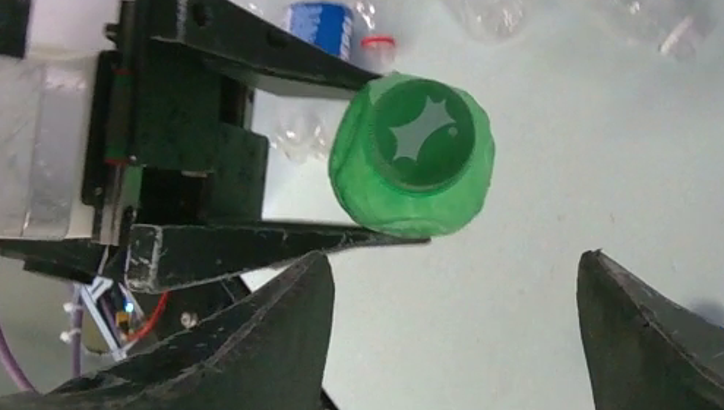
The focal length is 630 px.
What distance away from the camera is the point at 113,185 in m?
0.22

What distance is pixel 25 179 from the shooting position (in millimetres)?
157

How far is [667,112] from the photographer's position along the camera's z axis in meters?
0.44

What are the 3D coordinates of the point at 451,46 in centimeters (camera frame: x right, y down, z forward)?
(7.9, -14.0, 54.6)

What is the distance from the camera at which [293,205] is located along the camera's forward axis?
0.57 meters

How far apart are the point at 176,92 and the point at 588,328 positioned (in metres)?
0.16

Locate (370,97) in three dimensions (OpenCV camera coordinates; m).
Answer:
(0.003, -0.028, 0.167)

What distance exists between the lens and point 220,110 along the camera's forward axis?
273 millimetres

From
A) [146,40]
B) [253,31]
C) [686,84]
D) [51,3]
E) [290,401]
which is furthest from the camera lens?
[51,3]

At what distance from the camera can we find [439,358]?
1.515ft

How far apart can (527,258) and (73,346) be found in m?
0.42

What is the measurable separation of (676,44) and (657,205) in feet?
0.40

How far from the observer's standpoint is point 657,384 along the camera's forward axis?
8.4cm

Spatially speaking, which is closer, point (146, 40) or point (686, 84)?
point (146, 40)

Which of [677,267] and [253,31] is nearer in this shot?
[253,31]

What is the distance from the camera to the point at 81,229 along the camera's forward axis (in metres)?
0.21

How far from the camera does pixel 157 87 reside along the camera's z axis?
215 millimetres

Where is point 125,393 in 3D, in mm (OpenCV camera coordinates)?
(-27, 22, 77)

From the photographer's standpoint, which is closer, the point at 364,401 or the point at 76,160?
the point at 76,160

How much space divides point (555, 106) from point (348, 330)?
0.24 m

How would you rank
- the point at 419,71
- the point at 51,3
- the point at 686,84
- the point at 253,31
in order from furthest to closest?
1. the point at 51,3
2. the point at 419,71
3. the point at 686,84
4. the point at 253,31

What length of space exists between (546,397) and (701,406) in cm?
37.6

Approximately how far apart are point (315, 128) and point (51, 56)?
408mm
